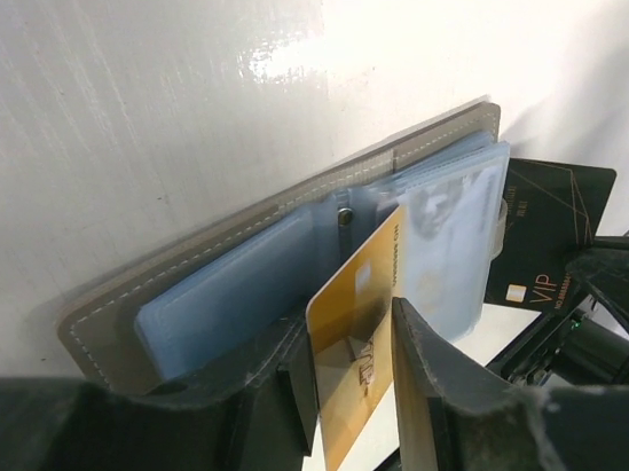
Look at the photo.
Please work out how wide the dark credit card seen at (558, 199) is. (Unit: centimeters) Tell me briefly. Something like 4 centimetres.
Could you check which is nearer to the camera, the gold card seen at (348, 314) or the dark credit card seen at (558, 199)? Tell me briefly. The gold card is the nearer one.
